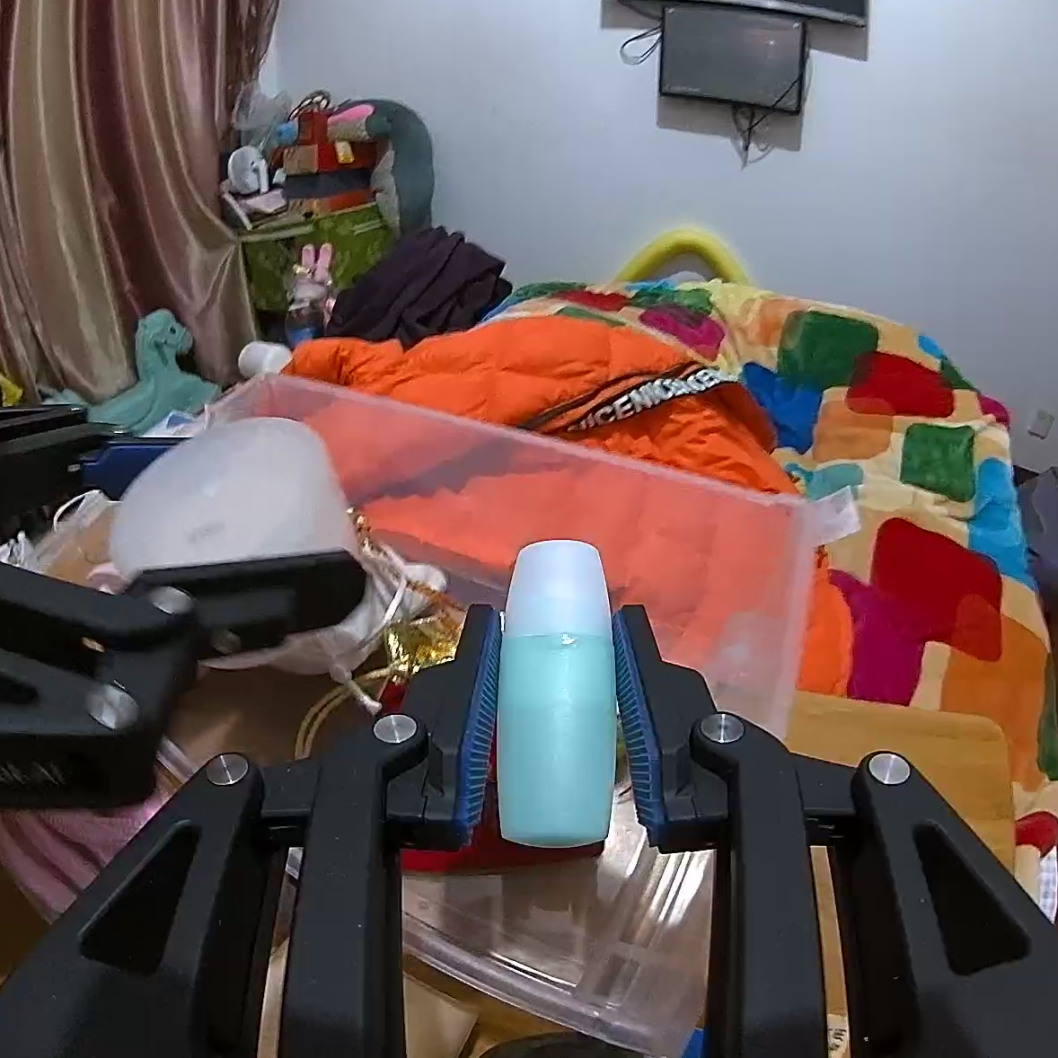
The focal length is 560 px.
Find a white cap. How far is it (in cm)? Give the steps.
Position in the image: (557, 591)
Edge pixels: (508, 589), (606, 587)
Size in pixels = √((606 − 508)² + (589 − 587)²) = 98 px
Actual size ≈ 2.2 cm
Depth = focal length × actual size / size in pixels = 560 × 2.2 / 98 = 12.6 cm
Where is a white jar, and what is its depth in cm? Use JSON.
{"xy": [235, 492], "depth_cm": 12.1}
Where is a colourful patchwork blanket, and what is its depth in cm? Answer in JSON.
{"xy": [919, 448], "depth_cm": 53.6}
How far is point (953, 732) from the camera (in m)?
0.17
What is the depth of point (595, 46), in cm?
124.0
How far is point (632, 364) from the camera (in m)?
0.36
